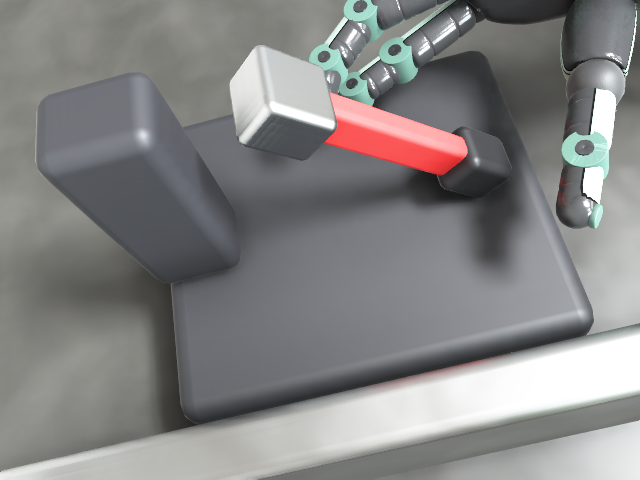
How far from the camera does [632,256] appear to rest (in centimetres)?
25.9

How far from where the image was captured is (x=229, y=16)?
0.361m

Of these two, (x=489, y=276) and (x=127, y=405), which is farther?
(x=127, y=405)

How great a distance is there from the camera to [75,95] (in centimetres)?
17.7

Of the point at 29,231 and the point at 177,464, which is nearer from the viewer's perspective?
the point at 177,464

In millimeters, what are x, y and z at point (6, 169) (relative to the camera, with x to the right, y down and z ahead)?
(-175, -39, 340)

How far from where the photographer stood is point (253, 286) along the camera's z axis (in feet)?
0.802

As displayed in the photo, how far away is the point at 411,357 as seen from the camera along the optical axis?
222 millimetres

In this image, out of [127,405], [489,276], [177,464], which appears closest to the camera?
[177,464]

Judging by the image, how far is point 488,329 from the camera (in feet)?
0.725

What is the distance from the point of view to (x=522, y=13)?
0.767ft

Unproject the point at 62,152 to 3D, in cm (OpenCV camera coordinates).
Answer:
(-7.2, -2.4, 17.0)

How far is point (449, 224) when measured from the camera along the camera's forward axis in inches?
9.50

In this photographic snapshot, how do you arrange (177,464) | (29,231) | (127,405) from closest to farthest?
1. (177,464)
2. (127,405)
3. (29,231)

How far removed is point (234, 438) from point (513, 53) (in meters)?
0.241

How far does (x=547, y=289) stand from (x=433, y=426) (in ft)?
0.264

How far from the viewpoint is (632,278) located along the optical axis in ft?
0.837

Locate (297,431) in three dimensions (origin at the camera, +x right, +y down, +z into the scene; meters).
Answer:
(-0.007, 0.056, 0.178)

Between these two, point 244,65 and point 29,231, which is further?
point 29,231

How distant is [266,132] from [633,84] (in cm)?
21.0

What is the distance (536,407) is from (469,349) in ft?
0.170

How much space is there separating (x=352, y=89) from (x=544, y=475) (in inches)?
6.53

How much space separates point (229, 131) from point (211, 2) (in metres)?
0.132
